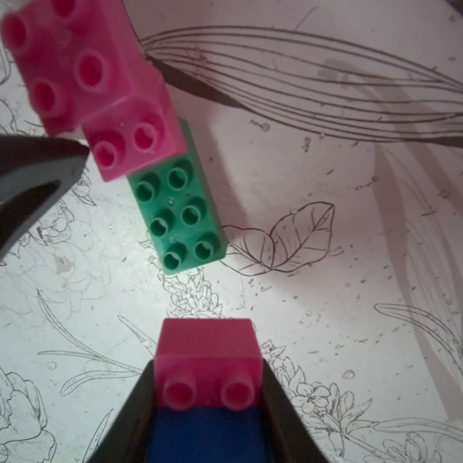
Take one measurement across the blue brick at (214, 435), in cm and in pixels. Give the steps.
Real size ≈ 3.0 cm
Opposite edges: (150, 435), (266, 435)
Apparent size = 266 - 150 = 116 px
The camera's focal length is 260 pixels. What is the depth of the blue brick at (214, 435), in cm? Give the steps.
Depth = focal length · real size / apparent size = 260 · 3.0 / 116 = 6.7 cm
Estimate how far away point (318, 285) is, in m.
0.139
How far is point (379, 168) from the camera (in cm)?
12.0
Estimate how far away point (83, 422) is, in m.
0.192
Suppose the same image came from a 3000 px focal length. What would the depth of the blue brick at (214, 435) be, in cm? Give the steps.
Depth = focal length · real size / apparent size = 3000 · 3.0 / 116 = 77.6 cm
